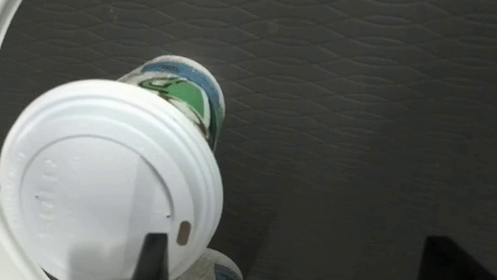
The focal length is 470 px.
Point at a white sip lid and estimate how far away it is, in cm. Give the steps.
Location: (111, 176)
Edges: (0, 194), (217, 168)
Size in pixels = sqrt((217 - 0)**2 + (194 - 168)**2) = 219 px
Real size ~ 8.5 cm
Distance = focal length * real size / size in pixels = 470 * 8.5 / 219 = 18.2 cm
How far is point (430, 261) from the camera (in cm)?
15.4
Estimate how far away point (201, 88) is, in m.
0.249
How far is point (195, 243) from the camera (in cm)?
18.9
